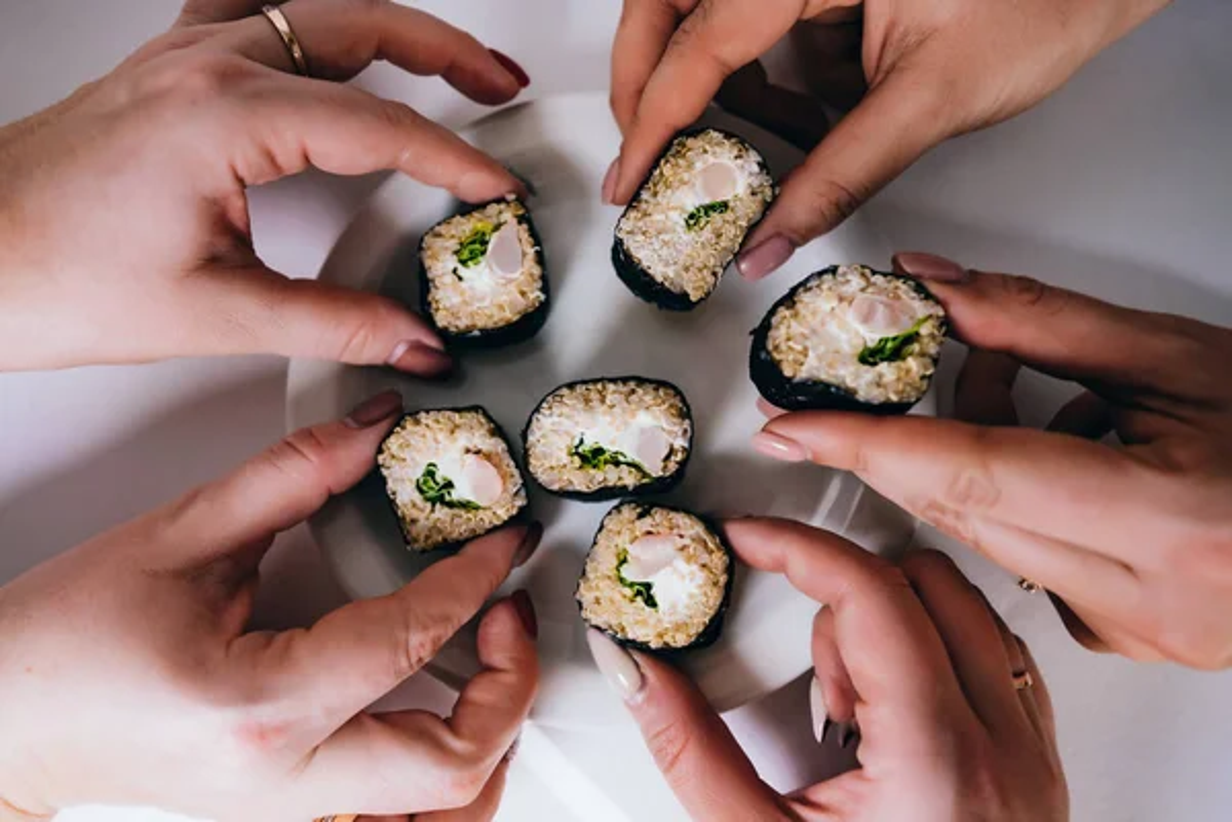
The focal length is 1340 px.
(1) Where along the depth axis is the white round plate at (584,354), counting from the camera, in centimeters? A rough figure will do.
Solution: 34
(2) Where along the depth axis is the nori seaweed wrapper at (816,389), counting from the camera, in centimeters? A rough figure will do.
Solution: 30
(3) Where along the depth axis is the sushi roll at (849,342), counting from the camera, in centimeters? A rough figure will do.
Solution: 30
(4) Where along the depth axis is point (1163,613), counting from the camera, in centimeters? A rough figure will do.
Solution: 28
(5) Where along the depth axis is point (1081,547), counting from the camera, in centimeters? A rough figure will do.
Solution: 27
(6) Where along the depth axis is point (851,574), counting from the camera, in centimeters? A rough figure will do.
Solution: 29
